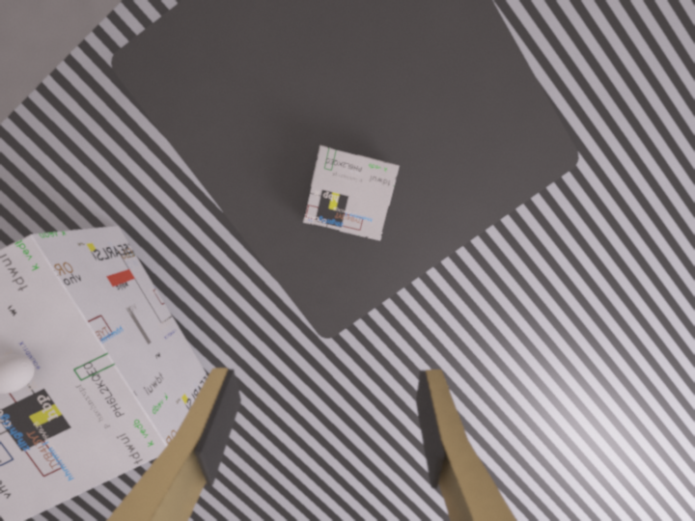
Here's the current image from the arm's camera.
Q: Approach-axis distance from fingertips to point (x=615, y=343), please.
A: Projected onto the approach axis, the distance from the fingertips to point (x=615, y=343) comes to 19.5 centimetres.
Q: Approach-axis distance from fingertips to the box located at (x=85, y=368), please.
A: Projected onto the approach axis, the distance from the fingertips to the box located at (x=85, y=368) comes to 8.4 centimetres.
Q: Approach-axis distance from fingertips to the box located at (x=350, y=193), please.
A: Projected onto the approach axis, the distance from the fingertips to the box located at (x=350, y=193) comes to 20.8 centimetres.
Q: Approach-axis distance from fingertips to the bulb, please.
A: Projected onto the approach axis, the distance from the fingertips to the bulb comes to 6.7 centimetres.
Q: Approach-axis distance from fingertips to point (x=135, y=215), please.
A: Projected onto the approach axis, the distance from the fingertips to point (x=135, y=215) comes to 21.2 centimetres.
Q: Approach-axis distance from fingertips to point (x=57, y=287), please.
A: Projected onto the approach axis, the distance from the fingertips to point (x=57, y=287) comes to 10.4 centimetres.
